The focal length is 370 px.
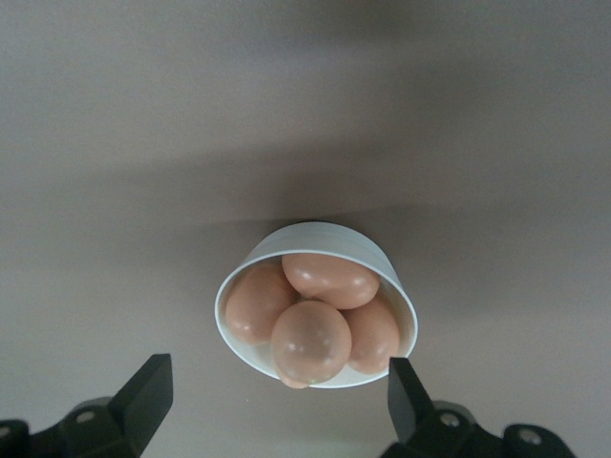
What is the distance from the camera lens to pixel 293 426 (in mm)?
380

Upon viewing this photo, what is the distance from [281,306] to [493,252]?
0.14 metres

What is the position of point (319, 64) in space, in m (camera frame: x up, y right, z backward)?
(0.080, 0.006, -0.178)

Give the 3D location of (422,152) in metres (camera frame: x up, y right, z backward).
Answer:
(0.042, 0.061, -0.197)

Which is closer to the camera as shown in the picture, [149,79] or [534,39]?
[534,39]

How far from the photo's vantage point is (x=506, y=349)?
0.28 meters

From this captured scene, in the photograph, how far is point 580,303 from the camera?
0.24m

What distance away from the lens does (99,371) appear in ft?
1.19

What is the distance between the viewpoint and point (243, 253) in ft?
0.82

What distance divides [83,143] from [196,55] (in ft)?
0.30

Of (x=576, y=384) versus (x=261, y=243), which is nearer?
(x=261, y=243)

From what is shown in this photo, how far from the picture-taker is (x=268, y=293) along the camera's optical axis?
0.21m

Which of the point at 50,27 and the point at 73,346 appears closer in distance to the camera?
the point at 50,27

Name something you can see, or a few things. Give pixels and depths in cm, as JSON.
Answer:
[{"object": "bowl", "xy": [325, 239], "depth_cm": 19.7}]

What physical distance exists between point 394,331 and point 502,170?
0.11 metres

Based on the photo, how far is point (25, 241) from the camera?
0.886 ft

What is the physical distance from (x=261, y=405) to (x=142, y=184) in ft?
0.81

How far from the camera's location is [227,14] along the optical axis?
0.558ft
